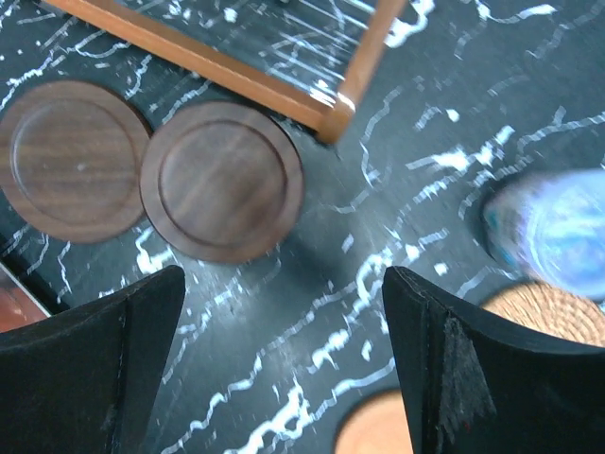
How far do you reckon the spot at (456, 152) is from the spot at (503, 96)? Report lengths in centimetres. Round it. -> 4 centimetres
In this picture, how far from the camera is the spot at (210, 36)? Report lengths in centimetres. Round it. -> 20 centimetres
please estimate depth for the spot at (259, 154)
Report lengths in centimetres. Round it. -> 20 centimetres
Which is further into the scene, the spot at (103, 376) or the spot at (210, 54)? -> the spot at (210, 54)
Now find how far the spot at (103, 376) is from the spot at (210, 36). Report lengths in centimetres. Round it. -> 18 centimetres
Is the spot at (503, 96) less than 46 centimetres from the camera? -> yes
